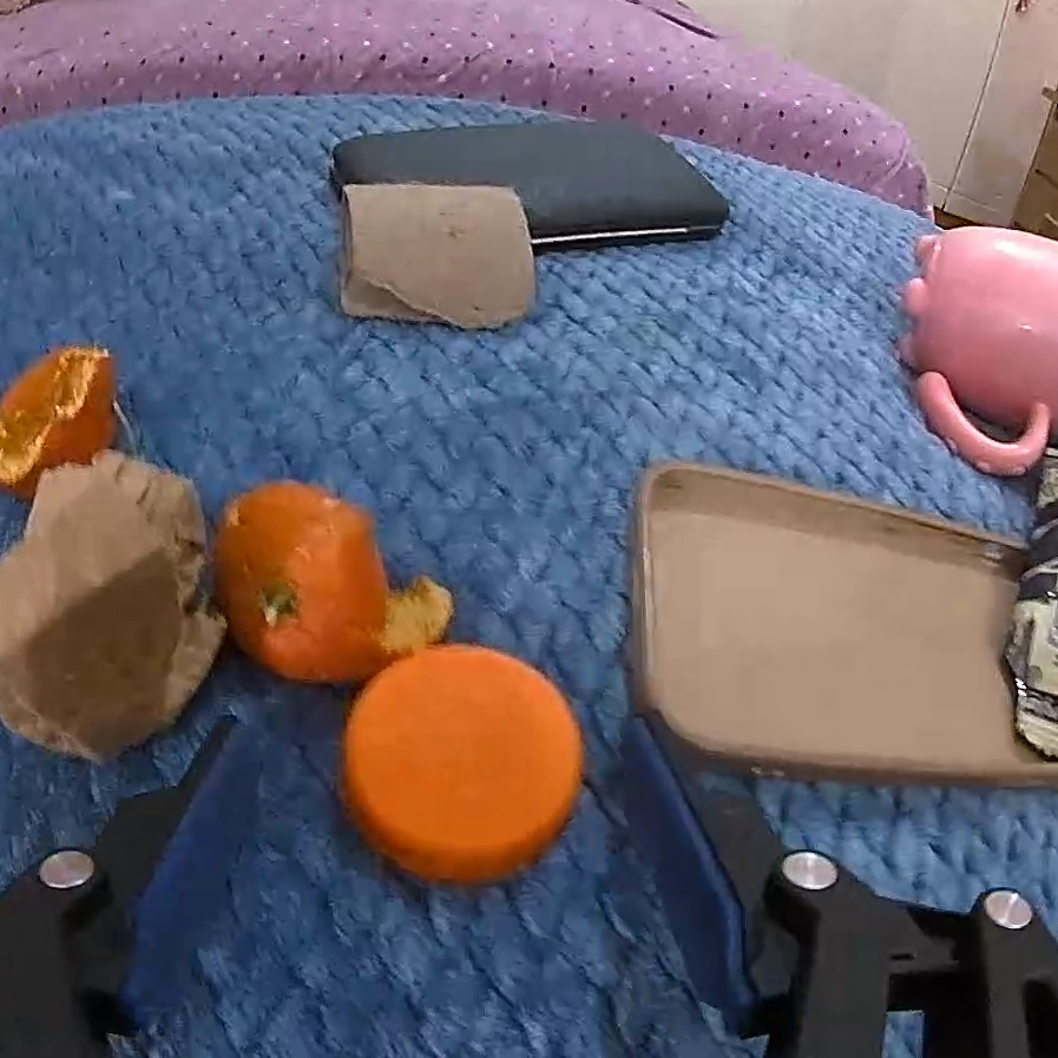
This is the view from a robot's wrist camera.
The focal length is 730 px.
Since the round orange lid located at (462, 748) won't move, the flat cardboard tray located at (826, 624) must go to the left in the image to meet it.
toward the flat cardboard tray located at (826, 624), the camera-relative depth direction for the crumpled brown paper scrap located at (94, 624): farther
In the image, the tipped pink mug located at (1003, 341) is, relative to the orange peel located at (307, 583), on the right.
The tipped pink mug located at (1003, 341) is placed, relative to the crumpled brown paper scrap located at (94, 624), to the right in this shot.
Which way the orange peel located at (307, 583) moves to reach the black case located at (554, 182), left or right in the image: right.
